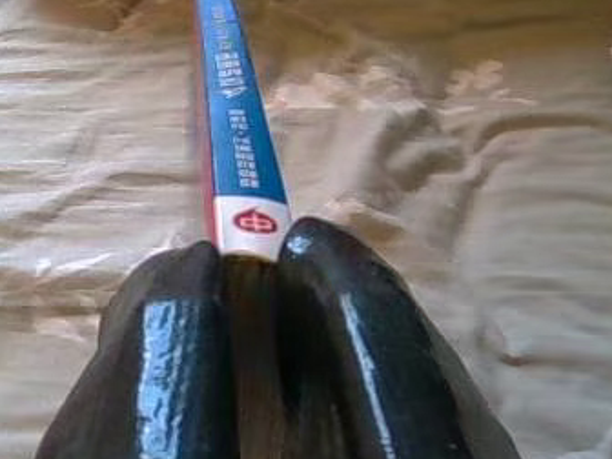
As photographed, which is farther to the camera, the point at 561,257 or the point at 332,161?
the point at 332,161

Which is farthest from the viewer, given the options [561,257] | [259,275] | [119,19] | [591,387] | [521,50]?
[119,19]

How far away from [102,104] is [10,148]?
0.266 ft

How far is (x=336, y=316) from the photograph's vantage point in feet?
0.23

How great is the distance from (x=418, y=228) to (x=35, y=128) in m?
0.30

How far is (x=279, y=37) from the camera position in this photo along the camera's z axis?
2.046ft

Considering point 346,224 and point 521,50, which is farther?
point 521,50

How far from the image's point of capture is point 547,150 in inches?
19.55

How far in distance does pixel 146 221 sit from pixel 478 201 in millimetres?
212

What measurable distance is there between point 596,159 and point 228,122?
0.41m

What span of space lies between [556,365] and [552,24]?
0.33 meters

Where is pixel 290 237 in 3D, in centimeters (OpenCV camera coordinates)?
(-0.2, 0.1, 8.9)

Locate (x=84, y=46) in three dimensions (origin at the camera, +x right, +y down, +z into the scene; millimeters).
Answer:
(-198, -162, 637)

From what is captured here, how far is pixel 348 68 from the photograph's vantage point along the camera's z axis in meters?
0.58

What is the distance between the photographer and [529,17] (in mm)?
603

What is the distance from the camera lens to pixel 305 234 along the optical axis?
88 mm

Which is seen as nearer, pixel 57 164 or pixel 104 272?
pixel 104 272

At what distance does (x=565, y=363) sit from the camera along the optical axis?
1.210ft

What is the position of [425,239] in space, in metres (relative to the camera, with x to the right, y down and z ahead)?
(0.069, 0.007, 0.444)

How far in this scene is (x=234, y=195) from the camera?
10.5cm

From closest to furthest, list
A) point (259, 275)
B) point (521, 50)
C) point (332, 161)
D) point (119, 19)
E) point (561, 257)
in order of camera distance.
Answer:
point (259, 275) < point (561, 257) < point (332, 161) < point (521, 50) < point (119, 19)

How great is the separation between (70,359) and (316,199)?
0.18 meters

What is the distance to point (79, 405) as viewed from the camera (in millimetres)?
65
